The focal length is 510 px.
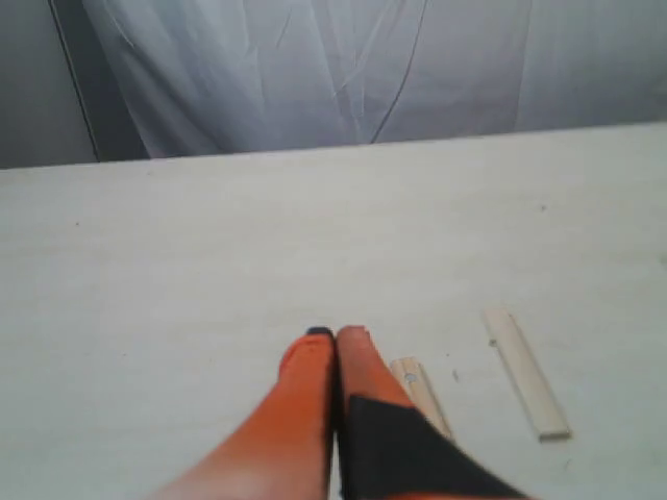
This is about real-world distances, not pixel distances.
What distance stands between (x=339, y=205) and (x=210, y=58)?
34.3 cm

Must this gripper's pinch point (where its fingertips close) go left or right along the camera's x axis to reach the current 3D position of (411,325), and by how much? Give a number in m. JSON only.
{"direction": "right", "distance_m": 0.059}

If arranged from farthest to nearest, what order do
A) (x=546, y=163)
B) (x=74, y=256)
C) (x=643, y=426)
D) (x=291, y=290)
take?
(x=546, y=163)
(x=74, y=256)
(x=291, y=290)
(x=643, y=426)

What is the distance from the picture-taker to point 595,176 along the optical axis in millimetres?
590

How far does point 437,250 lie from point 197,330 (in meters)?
0.22

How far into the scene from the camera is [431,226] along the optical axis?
0.51 metres

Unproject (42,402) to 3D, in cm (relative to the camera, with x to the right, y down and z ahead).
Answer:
(-19.1, 11.6, 34.2)

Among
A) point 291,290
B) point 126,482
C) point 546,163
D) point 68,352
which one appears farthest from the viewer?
point 546,163

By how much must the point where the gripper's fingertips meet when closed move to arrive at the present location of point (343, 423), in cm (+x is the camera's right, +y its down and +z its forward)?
(0.1, 0.5, -2.2)

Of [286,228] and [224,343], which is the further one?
[286,228]

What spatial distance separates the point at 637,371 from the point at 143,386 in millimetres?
336

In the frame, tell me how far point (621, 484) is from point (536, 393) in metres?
0.07

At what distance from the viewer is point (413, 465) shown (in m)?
0.07

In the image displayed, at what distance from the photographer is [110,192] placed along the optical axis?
581 mm

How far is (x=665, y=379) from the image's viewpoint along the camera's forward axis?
34.6cm

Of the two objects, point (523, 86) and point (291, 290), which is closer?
point (291, 290)

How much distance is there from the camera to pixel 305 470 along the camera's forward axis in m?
0.06

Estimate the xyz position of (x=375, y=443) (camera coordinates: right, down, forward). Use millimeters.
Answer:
(6, 30, 72)

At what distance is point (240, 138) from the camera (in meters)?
0.81

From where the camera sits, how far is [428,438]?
0.07 m

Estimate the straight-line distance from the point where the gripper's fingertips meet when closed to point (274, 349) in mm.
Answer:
266

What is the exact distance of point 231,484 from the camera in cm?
6.1

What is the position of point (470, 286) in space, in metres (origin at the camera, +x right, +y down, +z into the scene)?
(0.116, 0.050, 0.430)

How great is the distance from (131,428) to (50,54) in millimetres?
641

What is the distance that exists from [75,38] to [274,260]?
54.1 centimetres

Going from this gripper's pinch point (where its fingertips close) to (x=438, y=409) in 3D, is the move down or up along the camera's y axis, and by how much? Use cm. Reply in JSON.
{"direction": "down", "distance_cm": 8.4}

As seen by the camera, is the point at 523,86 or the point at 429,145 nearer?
the point at 429,145
